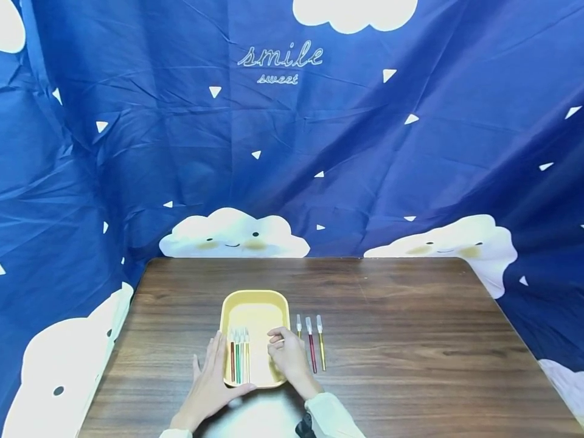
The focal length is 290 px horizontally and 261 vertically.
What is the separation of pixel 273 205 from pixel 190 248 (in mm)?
330

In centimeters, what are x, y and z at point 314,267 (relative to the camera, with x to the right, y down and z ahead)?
(7.1, 17.2, 94.9)

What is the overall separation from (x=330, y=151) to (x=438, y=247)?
51.4 centimetres

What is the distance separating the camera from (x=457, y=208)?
2.398 ft

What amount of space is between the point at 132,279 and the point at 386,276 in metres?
0.761

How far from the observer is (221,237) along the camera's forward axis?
0.865 m

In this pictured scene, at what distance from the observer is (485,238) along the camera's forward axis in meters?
0.881

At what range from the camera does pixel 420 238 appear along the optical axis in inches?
34.96

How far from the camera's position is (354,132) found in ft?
2.006

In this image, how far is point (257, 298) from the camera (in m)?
0.751

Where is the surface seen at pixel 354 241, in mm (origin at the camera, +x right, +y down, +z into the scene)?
(178, 71, 860)

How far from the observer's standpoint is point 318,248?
3.041 ft

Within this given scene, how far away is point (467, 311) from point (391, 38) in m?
0.765

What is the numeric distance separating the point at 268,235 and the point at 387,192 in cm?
35.5

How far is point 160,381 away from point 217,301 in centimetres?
25.2

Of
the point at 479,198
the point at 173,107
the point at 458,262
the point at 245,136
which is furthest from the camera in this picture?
the point at 458,262

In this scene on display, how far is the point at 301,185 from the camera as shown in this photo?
0.724 metres

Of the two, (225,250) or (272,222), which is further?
(225,250)

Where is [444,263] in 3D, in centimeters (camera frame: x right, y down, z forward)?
(46.8, 15.3, 96.3)

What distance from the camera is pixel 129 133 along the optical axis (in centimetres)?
57.6

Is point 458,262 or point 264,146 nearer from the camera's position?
point 264,146

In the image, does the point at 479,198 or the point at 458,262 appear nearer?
the point at 479,198

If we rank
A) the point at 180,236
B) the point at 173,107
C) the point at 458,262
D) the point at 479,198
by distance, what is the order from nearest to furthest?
the point at 173,107 < the point at 479,198 < the point at 180,236 < the point at 458,262
